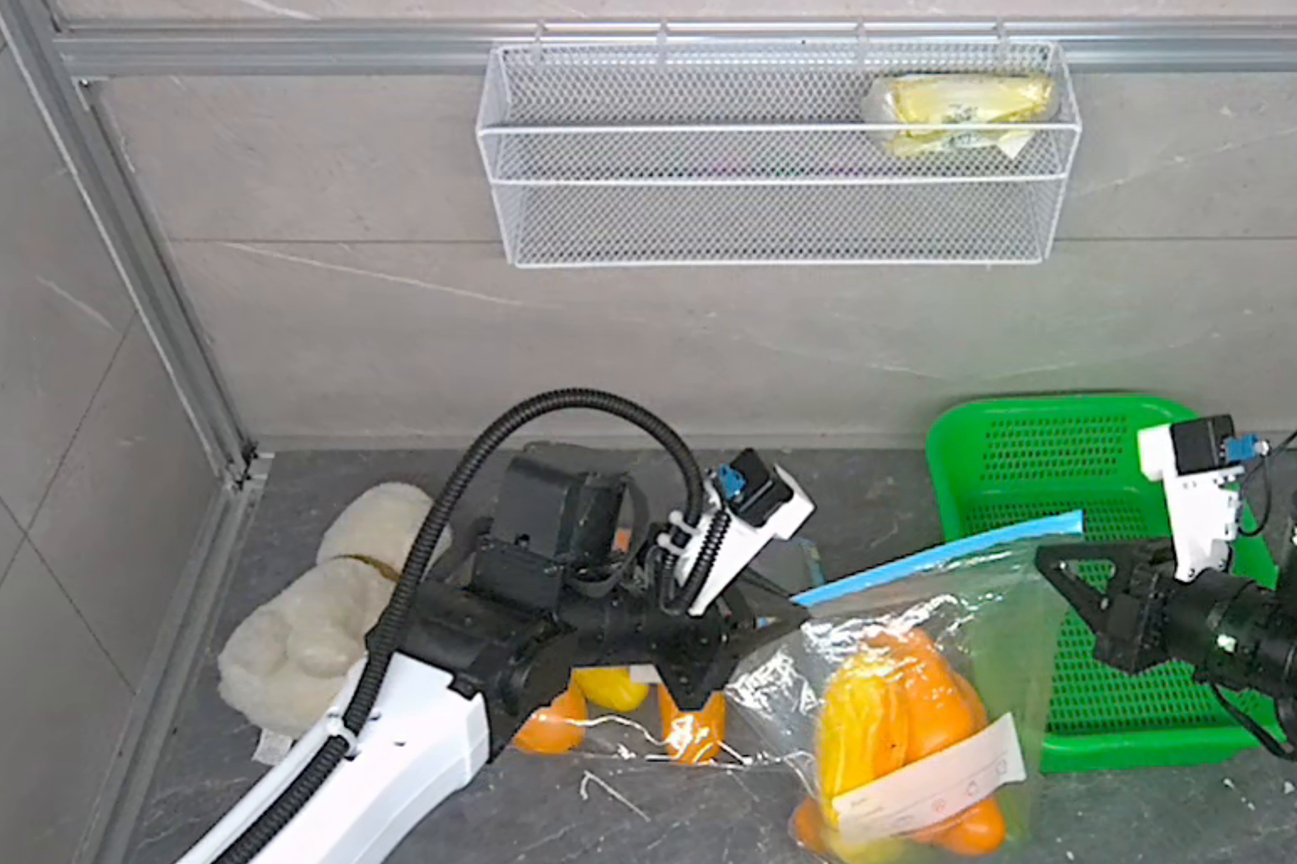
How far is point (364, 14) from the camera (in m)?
0.92
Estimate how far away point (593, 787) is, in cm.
98.9
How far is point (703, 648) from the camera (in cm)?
69.1
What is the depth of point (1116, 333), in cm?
115.5
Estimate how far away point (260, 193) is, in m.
1.05
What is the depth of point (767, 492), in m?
0.66
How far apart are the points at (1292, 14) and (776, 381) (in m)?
0.53
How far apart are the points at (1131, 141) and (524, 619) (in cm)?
70.5
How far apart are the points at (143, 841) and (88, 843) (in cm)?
8.5
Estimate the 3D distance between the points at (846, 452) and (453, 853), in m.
0.55
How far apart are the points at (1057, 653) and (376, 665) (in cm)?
45.3
